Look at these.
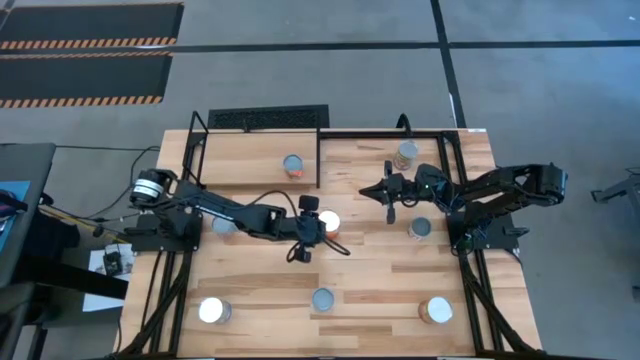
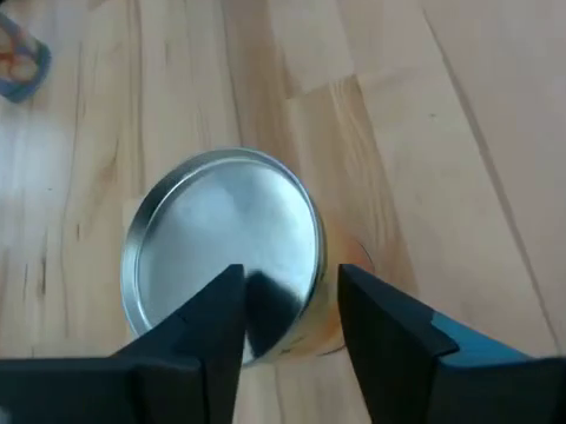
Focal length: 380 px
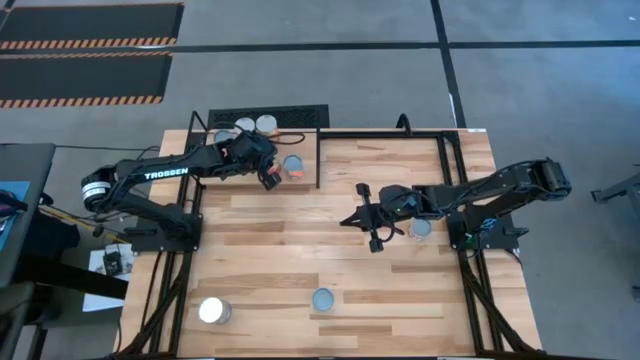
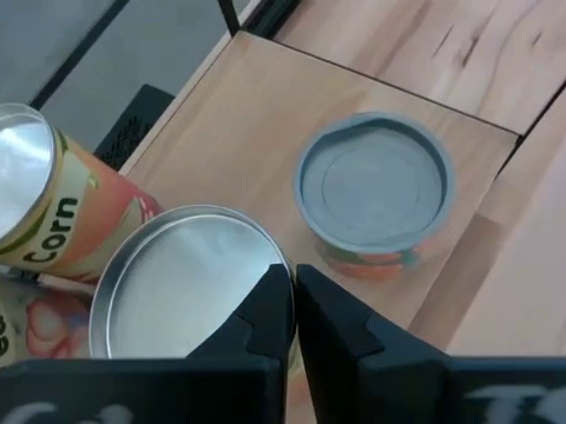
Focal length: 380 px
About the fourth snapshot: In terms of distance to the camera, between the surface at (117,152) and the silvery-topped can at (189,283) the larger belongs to the surface at (117,152).
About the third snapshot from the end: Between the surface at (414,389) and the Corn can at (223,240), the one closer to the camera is the surface at (414,389).
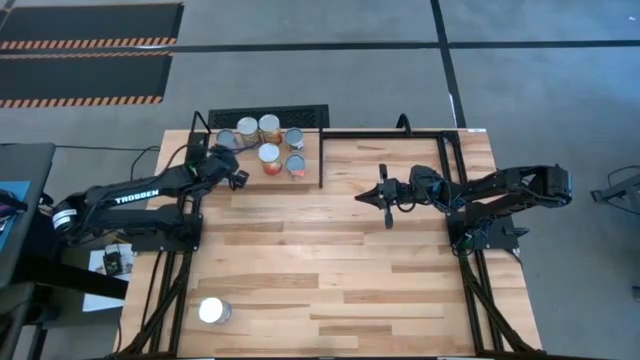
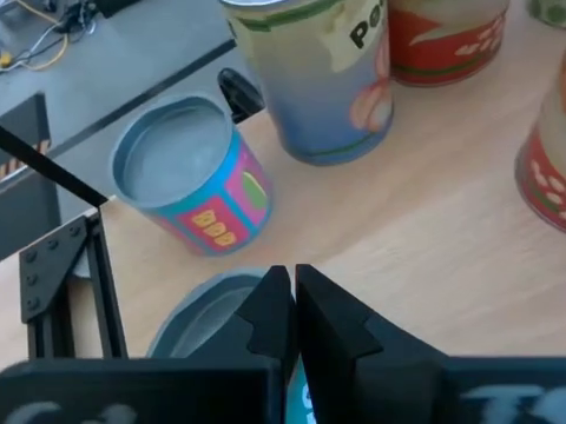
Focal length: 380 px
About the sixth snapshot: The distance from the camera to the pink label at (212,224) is 7.1 inches.
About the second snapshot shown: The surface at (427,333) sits 2.7 inches from the camera.
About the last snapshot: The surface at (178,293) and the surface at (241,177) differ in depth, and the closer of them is the surface at (241,177).
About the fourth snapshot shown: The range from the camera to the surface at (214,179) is 9.6 inches.
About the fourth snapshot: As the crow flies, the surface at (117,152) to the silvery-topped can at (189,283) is 23.5 inches.
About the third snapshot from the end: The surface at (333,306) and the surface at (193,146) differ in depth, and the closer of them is the surface at (333,306).
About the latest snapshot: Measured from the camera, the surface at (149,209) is 6.3 inches away.
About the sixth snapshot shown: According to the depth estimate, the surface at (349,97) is 6.8 inches from the camera.
